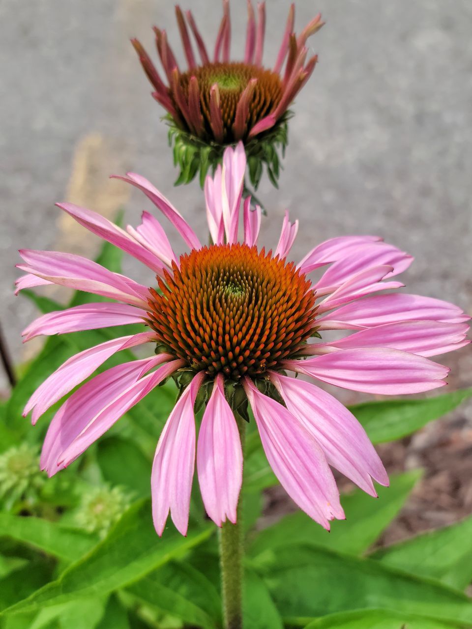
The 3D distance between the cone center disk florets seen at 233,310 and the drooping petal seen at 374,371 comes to four centimetres.
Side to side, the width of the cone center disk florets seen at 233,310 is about four centimetres.
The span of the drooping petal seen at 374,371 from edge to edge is one centimetre.
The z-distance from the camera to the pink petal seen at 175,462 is nineteen centimetres.
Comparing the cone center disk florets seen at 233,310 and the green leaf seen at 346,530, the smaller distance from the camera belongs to the cone center disk florets.
